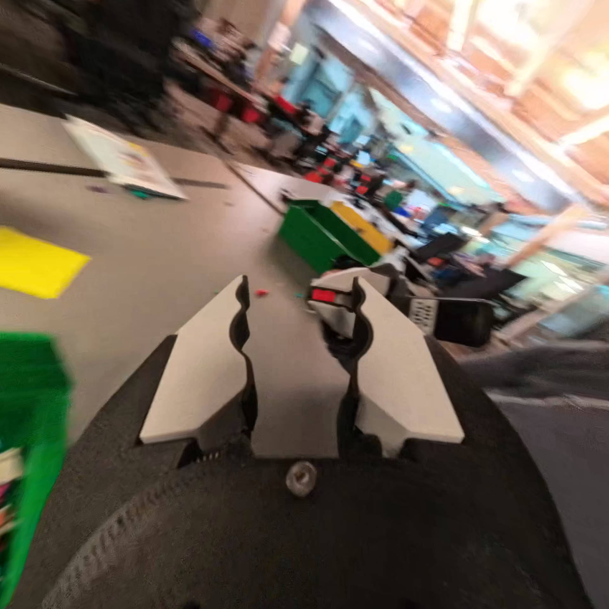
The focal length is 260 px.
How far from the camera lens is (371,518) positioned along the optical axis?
4.5 centimetres

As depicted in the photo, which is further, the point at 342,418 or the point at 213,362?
the point at 342,418

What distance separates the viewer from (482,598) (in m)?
0.037

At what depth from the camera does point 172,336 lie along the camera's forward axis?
91mm

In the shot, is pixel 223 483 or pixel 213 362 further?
pixel 213 362

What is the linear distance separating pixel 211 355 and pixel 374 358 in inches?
2.08

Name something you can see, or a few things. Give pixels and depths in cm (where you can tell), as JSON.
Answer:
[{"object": "red brick", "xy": [321, 294], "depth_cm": 19.0}, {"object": "yellow bin", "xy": [365, 227]}, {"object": "yellow sheet", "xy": [36, 264], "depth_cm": 27.4}]

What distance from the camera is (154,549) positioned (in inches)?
1.63

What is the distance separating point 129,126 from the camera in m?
2.112

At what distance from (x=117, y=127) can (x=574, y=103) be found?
6.305 metres

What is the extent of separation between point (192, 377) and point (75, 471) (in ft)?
0.098

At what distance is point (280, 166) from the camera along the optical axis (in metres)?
4.397

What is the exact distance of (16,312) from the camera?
0.766 feet

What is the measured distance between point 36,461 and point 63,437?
0.015 meters

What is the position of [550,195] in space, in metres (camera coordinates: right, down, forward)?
(4.658, -2.066, 4.844)

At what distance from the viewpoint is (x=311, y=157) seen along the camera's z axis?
15.183ft

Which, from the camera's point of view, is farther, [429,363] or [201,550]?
[429,363]

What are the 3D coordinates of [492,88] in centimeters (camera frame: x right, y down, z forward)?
(339.4, -389.2, 461.4)
